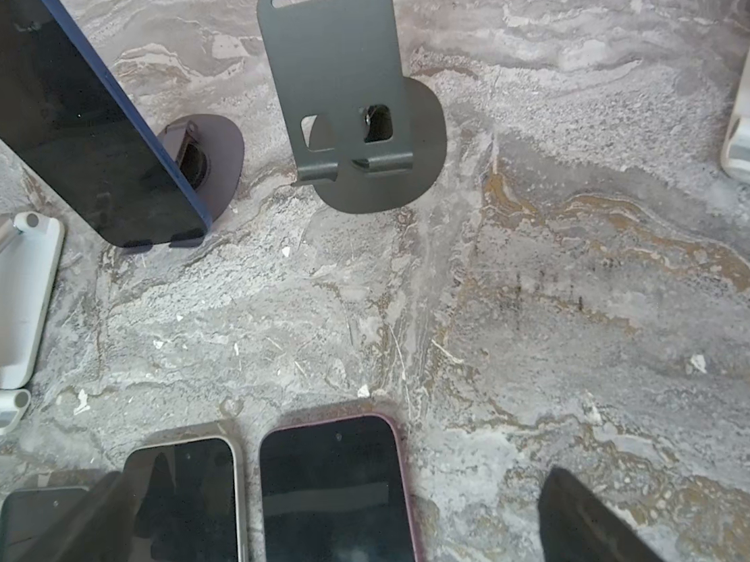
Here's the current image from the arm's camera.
Someone directly in front of the camera, looking back at it, wants to face the blue phone. Should they turn right or left? -> Right
A person stands in front of the camera, facing it. Which of their hands, right or left, is nearer to the blue phone? -> Right
